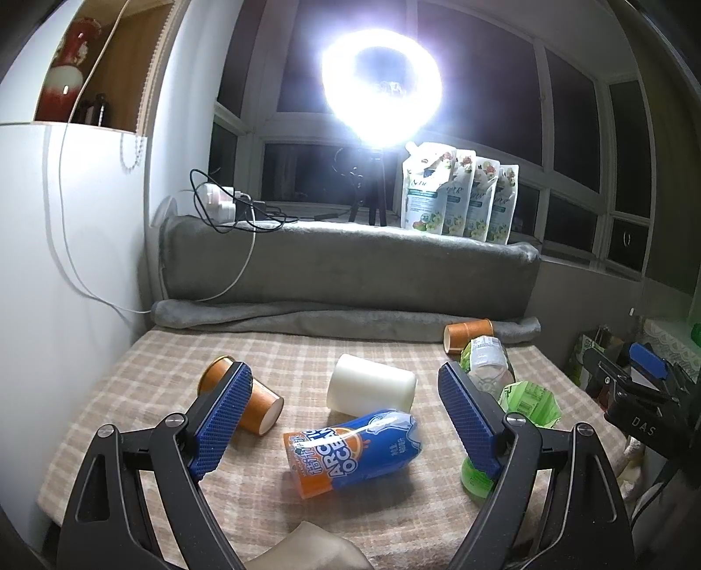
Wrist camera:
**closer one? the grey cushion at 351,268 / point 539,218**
I'd say the grey cushion at 351,268.

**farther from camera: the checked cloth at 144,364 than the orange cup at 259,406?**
Yes

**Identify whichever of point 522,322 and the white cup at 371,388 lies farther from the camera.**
Point 522,322 is more distant.

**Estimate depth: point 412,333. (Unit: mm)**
The camera is 491 mm from point 412,333.

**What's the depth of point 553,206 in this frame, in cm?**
I'd estimate 118.6 cm.

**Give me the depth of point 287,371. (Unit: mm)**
385 mm, roughly.

